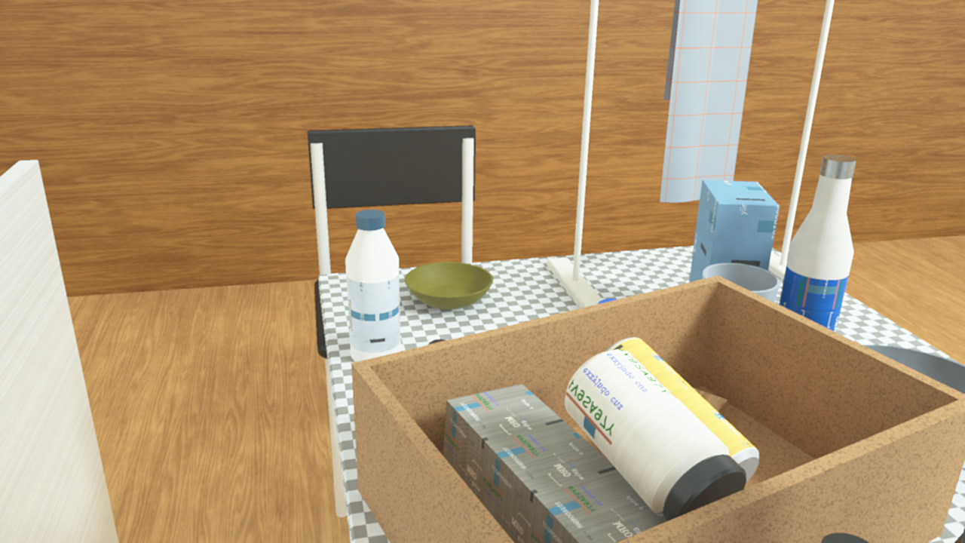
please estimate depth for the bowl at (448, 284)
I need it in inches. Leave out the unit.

39.7

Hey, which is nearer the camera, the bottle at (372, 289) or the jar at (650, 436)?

jar

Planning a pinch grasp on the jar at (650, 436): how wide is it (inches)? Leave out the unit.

2.3

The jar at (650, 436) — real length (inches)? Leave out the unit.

4.7

